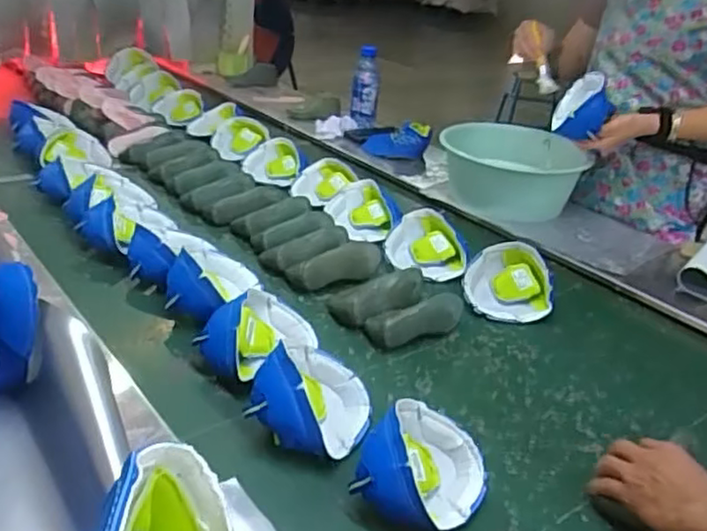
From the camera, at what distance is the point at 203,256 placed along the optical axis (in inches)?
40.32

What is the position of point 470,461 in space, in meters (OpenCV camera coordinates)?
(0.128, 0.215, 0.731)

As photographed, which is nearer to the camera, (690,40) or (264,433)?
(264,433)

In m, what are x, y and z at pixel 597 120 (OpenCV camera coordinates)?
(0.475, -0.283, 1.303)

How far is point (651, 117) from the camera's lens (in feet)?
4.194

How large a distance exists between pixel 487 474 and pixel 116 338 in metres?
0.533

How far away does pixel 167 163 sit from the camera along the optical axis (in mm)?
1405

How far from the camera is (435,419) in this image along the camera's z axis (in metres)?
0.748

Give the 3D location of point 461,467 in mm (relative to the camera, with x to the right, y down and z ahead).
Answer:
(118, 220, 728)

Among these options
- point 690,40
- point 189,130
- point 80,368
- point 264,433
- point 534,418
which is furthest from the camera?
point 189,130

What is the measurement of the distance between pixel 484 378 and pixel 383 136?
3.139ft

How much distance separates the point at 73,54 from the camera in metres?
2.083

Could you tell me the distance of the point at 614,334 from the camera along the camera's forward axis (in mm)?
1060

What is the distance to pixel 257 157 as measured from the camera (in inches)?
59.50

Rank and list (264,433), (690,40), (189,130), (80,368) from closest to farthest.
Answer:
(80,368)
(264,433)
(690,40)
(189,130)

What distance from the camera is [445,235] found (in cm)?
119.0

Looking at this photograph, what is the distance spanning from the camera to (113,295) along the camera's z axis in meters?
0.999

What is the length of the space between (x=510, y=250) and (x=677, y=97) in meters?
0.573

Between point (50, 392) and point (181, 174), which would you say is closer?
point (50, 392)

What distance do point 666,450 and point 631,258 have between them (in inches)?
24.95

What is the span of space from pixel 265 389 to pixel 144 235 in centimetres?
42.3

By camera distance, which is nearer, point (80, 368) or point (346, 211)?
point (80, 368)

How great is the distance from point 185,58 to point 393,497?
6.765 feet
